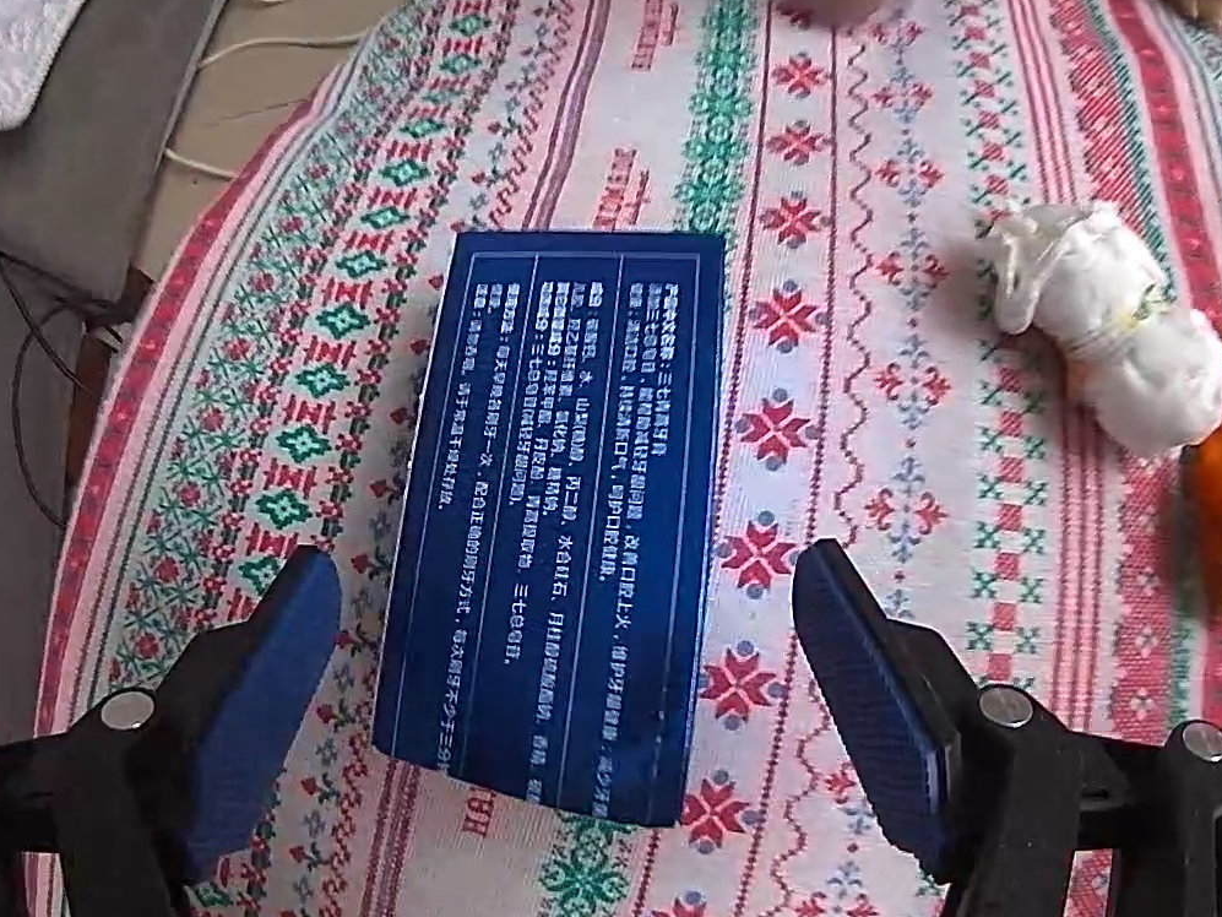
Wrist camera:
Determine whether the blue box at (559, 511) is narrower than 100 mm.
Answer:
Yes.
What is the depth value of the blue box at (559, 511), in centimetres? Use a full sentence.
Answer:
The blue box at (559, 511) is at a depth of 12.7 cm.
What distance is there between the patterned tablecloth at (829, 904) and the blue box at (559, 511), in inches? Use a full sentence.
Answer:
Measured point to point, the patterned tablecloth at (829, 904) and the blue box at (559, 511) are 4.2 in apart.
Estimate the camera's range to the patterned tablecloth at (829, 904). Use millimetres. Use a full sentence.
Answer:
The patterned tablecloth at (829, 904) lies at roughly 123 mm from the camera.
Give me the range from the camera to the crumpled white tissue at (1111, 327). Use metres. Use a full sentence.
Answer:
In camera coordinates, the crumpled white tissue at (1111, 327) has a depth of 0.132 m.
